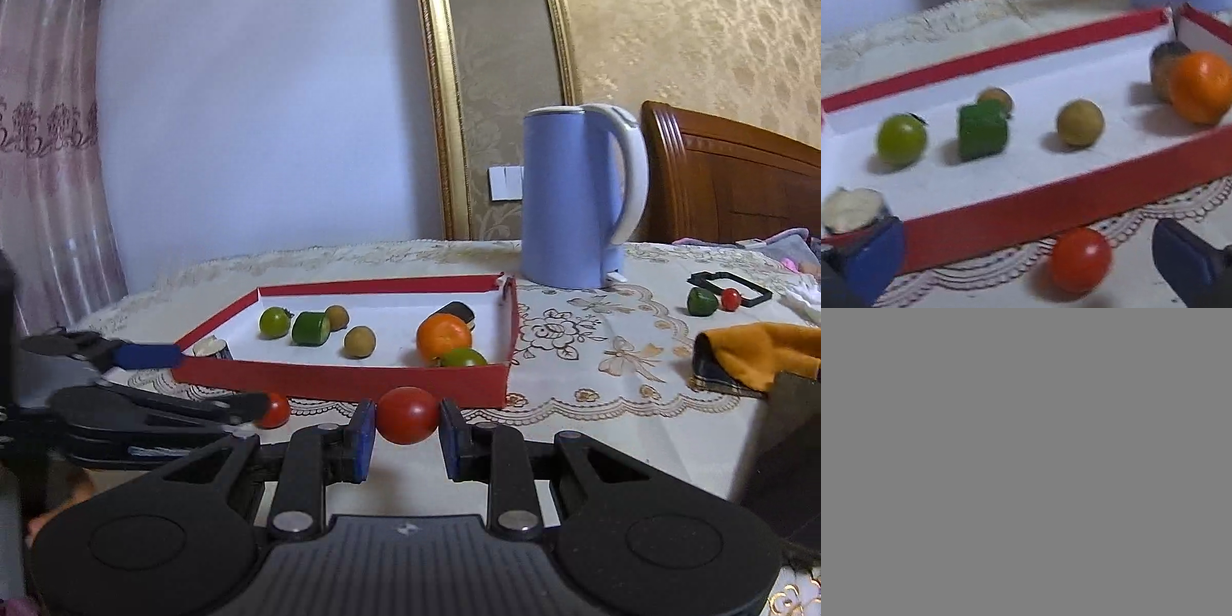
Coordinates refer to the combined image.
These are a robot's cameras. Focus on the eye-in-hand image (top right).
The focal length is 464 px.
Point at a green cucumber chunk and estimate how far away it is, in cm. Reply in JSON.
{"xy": [982, 131], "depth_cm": 27.7}
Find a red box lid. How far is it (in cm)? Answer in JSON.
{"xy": [1043, 208], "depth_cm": 20.5}
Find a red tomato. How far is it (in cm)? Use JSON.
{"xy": [1079, 259], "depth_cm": 18.0}
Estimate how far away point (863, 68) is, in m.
0.501
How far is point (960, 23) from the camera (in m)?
0.598
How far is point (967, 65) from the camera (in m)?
0.367
